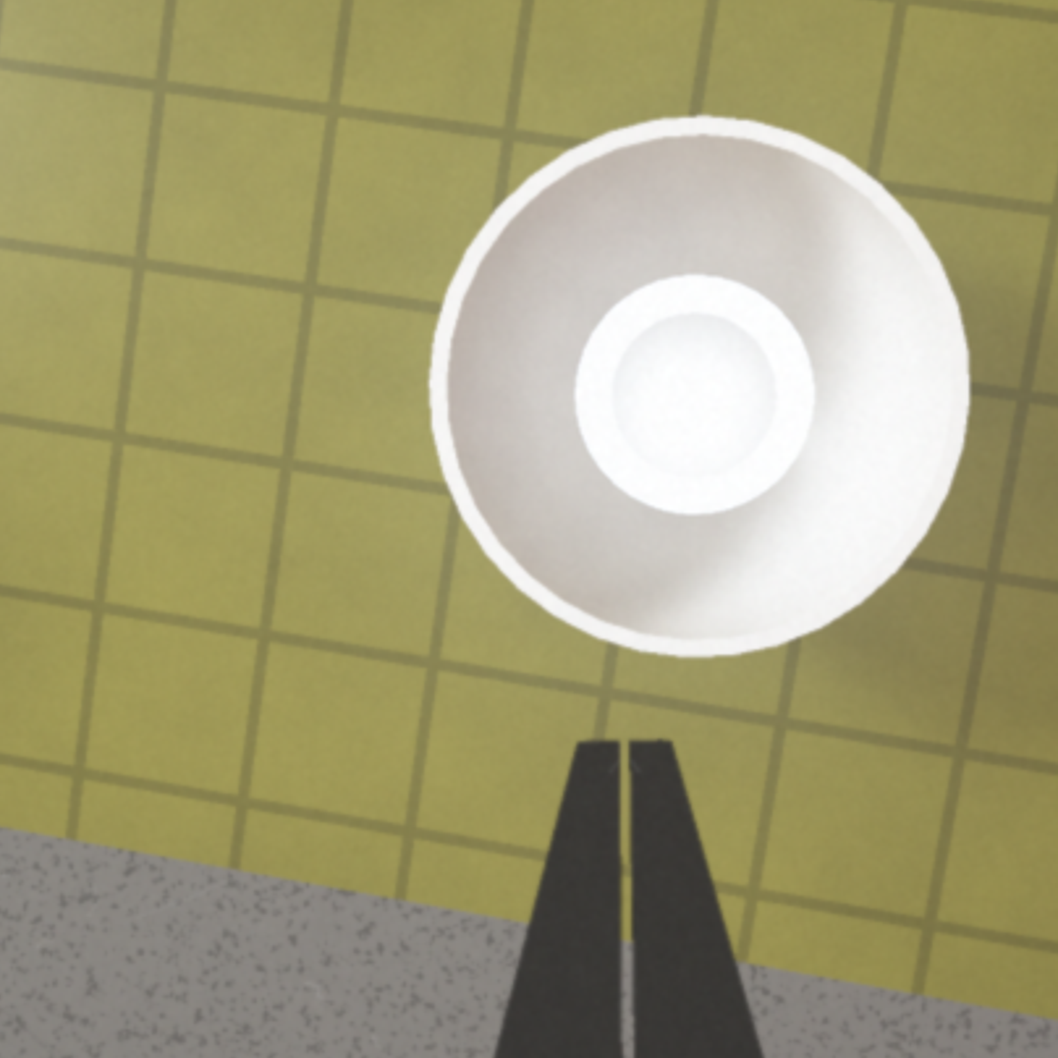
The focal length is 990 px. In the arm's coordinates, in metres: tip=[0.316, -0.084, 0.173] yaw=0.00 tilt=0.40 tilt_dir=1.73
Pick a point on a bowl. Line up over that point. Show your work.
Bowl: pixel (700, 386)
Spot straight below the gripper: (659, 575)
Offset right in the picture ≈ 0.009 m
Offset up in the picture ≈ 0.040 m
Picture right, in the arm's axes = (cos(yaw), sin(yaw)) = (cos(0.00), sin(0.00)) = (1.000, 0.000)
Picture up, in the arm's axes = (-sin(yaw), cos(yaw)) = (0.000, 1.000)
Move = offset right · picture right + offset up · picture up = 0.009 · (1.000, 0.000) + 0.040 · (0.000, 1.000) = (0.009, 0.040) m
Goal = tip + move = (0.316, -0.084) + (0.009, 0.040) = (0.325, -0.044) m
Length of the move = √(0.009² + 0.040²) = 0.041 m
Lined up before the move (within 0.02 m)? 0.041 ≥ 0.02, so no
